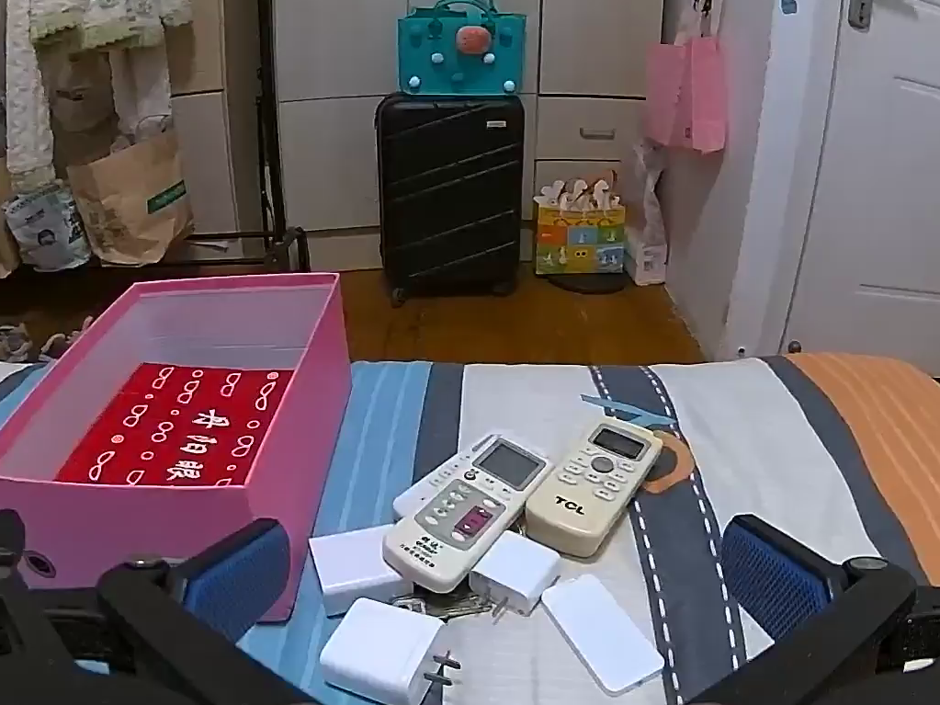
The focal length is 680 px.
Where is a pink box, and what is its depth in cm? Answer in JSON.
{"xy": [286, 319], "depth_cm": 58.1}
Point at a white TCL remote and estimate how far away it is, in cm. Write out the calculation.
Position in the image: (583, 497)
Edges: (559, 463), (624, 507)
Apparent span = √((624 - 559)² + (507 - 463)²) = 78 px
Physical span ≈ 5.6 cm
Depth = focal length · physical span / apparent span = 680 · 5.6 / 78 = 48.8 cm
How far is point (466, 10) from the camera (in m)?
1.52
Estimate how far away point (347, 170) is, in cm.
183.4
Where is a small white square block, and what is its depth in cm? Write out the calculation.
Position in the image: (515, 568)
Edges: (486, 554), (545, 589)
Apparent span = √((545 - 486)² + (589 - 554)²) = 69 px
Physical span ≈ 4.3 cm
Depth = focal length · physical span / apparent span = 680 · 4.3 / 69 = 42.4 cm
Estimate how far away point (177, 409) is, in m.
0.55
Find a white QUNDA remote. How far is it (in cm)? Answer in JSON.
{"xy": [439, 543], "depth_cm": 41.1}
